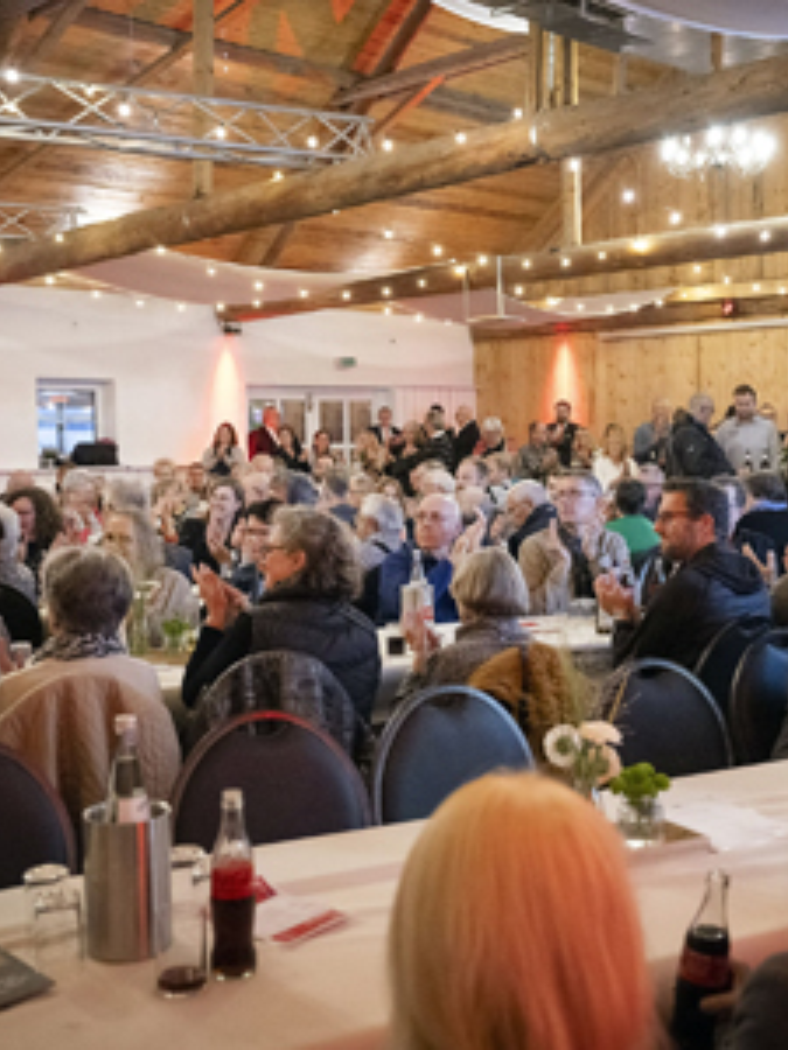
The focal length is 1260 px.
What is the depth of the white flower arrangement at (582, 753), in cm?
241.4
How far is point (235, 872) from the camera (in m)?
1.86
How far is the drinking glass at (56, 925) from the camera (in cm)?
204.1
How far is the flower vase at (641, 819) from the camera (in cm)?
241.4
